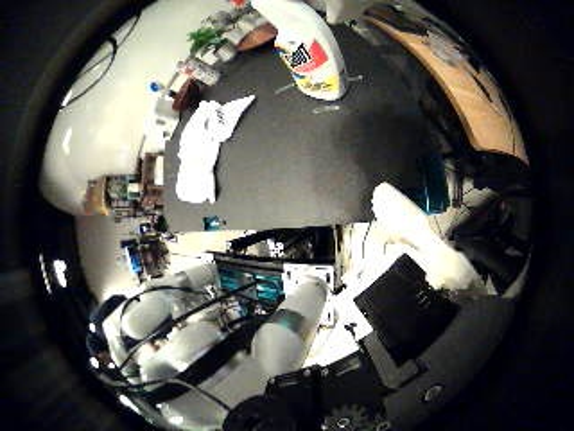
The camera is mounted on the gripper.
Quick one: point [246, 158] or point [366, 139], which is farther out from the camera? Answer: point [246, 158]
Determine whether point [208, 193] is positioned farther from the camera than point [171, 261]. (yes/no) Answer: no
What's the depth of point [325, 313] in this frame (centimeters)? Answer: 30.5
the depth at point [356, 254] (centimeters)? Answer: 93.9
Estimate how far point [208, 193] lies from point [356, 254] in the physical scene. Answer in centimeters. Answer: 102.6
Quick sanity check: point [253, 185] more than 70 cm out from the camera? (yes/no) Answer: no
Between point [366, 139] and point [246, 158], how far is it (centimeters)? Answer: 26.0
